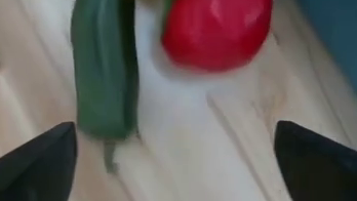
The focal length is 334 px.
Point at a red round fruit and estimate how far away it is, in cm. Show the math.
Pixel: (215, 9)
Endpoints: (171, 5), (270, 24)
Size in pixels = √((270 - 171)² + (24 - 5)²) = 101 px
Real size ≈ 5.5 cm
Distance from the camera = focal length × real size / size in pixels = 334 × 5.5 / 101 = 18.2 cm
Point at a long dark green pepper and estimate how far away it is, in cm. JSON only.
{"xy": [103, 48], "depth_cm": 19.9}
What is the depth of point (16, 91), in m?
0.22
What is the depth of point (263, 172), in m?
0.23
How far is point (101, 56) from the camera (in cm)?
19.9
